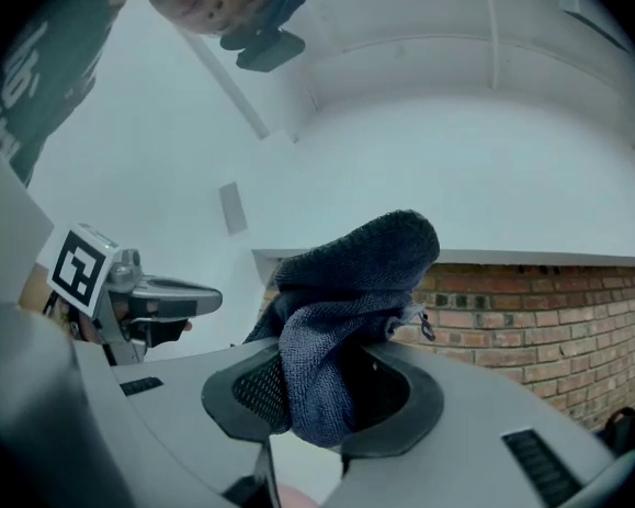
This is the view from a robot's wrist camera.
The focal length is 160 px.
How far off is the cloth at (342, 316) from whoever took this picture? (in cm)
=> The depth of the cloth at (342, 316) is 8.7 centimeters.
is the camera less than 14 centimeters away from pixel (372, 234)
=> yes
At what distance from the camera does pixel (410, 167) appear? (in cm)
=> Measured from the camera, pixel (410, 167) is 54.9 centimeters away.
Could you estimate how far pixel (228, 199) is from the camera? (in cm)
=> Looking through the camera, pixel (228, 199) is about 72.7 centimeters away.
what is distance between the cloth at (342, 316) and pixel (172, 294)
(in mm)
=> The 3D distance between the cloth at (342, 316) and pixel (172, 294) comes to 170 millimeters.
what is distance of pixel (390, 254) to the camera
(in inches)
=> The camera sees pixel (390, 254) at a depth of 3.2 inches.
